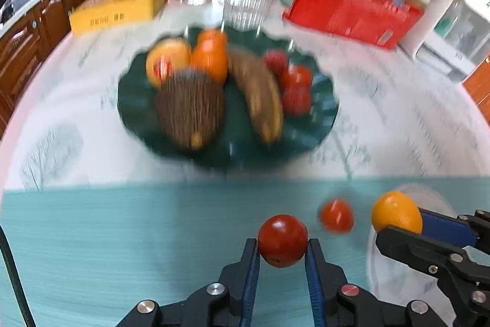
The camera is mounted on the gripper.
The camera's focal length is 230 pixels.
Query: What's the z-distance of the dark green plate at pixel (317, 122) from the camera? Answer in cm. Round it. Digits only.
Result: 23
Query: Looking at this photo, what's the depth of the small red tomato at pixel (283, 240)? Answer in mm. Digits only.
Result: 111
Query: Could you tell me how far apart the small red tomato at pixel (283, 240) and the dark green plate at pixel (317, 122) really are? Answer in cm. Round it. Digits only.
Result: 16
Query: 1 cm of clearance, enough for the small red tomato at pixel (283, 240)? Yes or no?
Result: no
